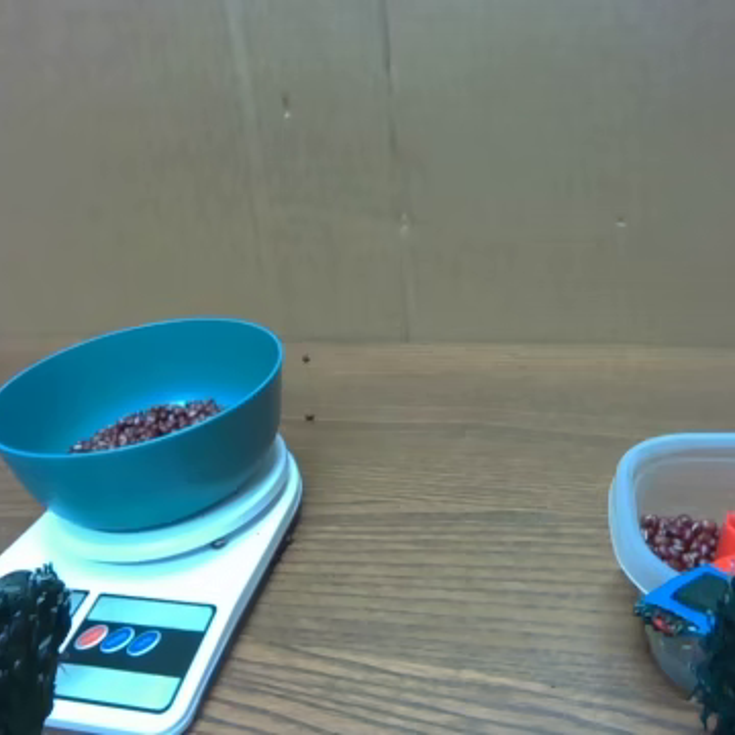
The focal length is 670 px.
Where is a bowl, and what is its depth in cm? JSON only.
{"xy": [129, 488], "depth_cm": 32.3}
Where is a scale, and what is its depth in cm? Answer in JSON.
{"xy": [162, 582], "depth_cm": 34.0}
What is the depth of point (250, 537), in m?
0.37
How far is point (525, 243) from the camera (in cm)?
59.4
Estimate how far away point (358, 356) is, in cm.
63.7
